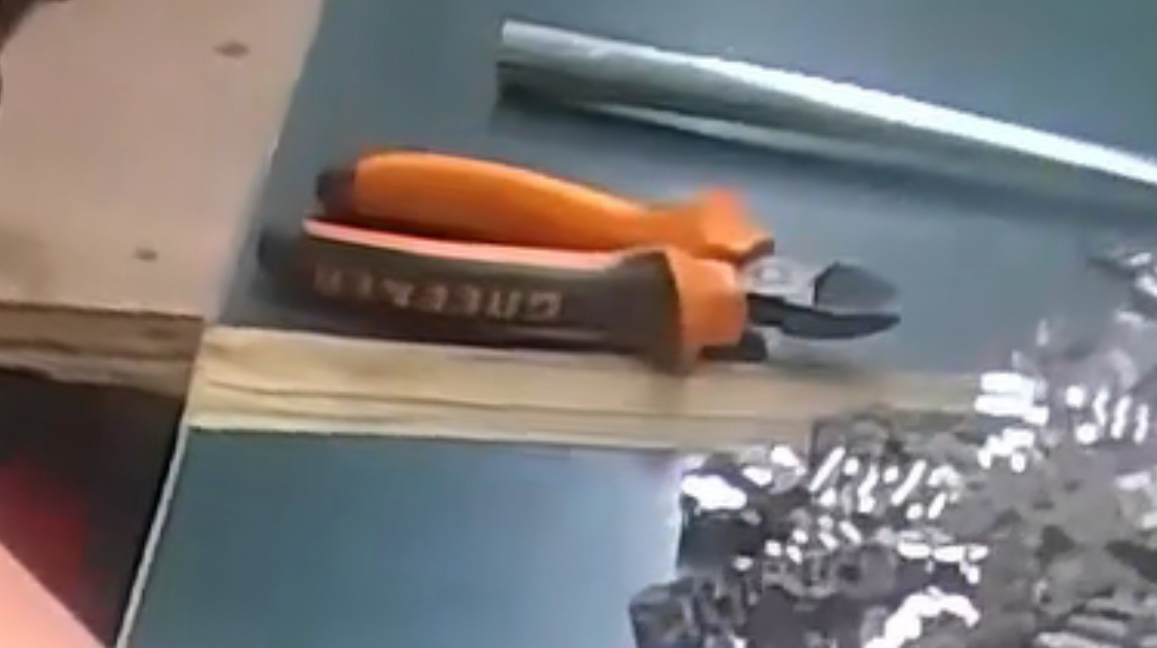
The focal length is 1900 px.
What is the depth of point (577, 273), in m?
0.443
